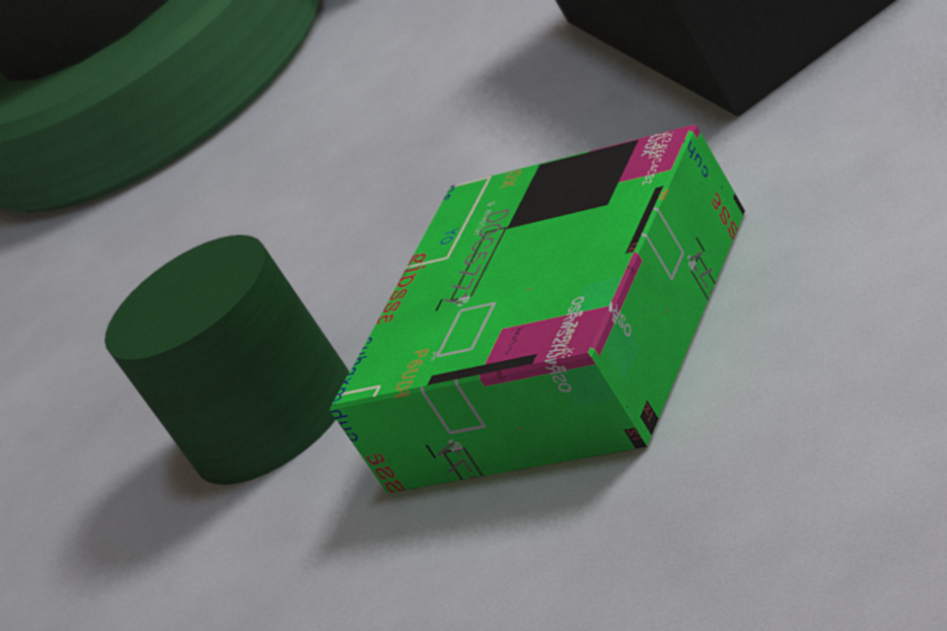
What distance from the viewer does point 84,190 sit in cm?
86.7

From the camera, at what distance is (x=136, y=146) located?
857mm

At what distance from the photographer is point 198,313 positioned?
2.197 feet

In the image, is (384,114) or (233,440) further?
(384,114)

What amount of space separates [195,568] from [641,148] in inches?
5.80

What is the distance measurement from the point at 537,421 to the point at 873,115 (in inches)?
4.90

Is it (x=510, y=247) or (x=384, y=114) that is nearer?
(x=510, y=247)

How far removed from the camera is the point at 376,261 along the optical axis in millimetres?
742

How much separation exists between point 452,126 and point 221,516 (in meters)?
0.159

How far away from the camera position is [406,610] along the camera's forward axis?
60.4 centimetres

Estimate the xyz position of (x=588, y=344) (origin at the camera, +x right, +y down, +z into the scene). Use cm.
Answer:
(2.5, 0.6, 59.6)

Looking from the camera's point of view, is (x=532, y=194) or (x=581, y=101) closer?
(x=532, y=194)

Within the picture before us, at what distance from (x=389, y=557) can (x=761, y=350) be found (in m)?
0.096

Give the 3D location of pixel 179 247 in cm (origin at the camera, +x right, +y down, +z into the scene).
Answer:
(-8.7, -2.0, 81.3)

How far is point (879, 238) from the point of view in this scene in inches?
24.61

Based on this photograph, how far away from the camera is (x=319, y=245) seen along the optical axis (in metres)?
0.767

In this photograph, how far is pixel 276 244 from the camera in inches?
30.76
